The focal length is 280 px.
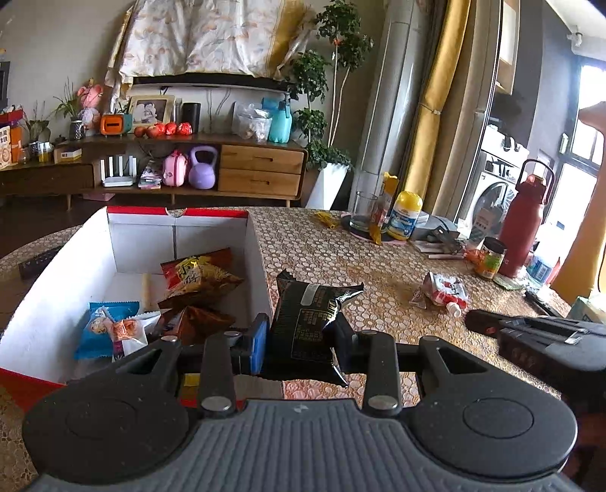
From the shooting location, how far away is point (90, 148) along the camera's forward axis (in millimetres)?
1301

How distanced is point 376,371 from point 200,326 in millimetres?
215

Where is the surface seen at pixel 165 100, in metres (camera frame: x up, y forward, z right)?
(0.966, 1.473, -0.860)

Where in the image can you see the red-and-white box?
[250, 271]

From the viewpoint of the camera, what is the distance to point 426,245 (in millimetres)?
596

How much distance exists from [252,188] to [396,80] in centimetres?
106.8

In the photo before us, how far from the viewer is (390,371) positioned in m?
0.074

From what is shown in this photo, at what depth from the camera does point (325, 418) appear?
0.055m

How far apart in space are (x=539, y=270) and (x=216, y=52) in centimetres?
176.9

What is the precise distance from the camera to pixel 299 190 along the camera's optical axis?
65.70 inches

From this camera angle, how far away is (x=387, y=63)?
4.416 ft

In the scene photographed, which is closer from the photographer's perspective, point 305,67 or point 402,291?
point 402,291

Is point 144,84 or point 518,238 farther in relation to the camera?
point 144,84

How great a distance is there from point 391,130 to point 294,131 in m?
0.590

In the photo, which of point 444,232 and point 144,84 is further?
point 144,84

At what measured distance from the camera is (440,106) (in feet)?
4.461

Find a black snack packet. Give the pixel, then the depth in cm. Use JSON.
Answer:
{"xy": [309, 322], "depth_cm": 12.8}

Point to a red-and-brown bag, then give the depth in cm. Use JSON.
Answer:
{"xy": [199, 274], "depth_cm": 29.8}

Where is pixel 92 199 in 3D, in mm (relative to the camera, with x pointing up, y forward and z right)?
(353, 1491, -1379)

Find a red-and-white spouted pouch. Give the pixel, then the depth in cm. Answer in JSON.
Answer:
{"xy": [443, 291], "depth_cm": 40.1}

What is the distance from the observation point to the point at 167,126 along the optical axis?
56.09 inches
